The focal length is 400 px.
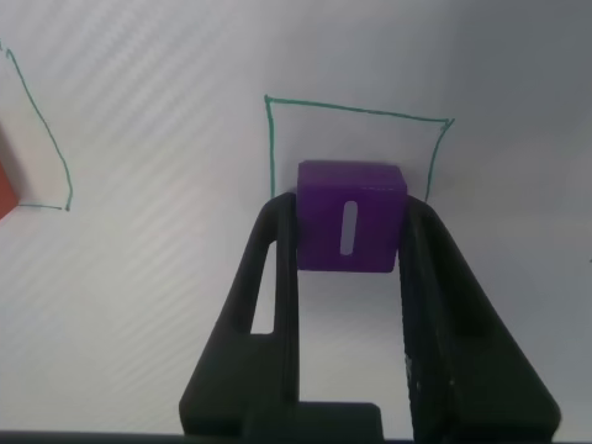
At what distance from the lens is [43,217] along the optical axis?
134mm

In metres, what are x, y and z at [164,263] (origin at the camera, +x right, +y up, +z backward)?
(-0.046, -0.015, -0.144)

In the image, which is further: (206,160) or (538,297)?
(538,297)

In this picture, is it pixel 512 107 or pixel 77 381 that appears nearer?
pixel 512 107

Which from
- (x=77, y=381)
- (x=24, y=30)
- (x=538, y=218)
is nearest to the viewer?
(x=24, y=30)

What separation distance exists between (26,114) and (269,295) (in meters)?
0.095

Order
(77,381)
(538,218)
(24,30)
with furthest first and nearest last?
(77,381)
(538,218)
(24,30)

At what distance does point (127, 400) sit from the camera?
18.9 cm

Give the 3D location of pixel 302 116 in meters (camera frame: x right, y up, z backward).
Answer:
(0.002, 0.030, -0.114)

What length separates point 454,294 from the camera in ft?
0.287

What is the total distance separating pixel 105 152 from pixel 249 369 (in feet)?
0.273

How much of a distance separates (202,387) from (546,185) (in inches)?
4.64

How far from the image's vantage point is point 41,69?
0.109 metres

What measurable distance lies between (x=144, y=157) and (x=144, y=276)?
0.157 feet

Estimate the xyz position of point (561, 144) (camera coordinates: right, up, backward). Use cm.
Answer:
(8.0, 2.3, -11.6)

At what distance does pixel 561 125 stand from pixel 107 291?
162mm

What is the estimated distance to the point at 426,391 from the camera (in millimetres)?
79

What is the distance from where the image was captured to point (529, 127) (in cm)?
11.4

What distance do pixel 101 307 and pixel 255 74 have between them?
10.8cm

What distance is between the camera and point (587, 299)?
0.150 m

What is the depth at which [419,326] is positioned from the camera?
0.087 metres

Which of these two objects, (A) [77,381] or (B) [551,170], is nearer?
(B) [551,170]

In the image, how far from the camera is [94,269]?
0.146m
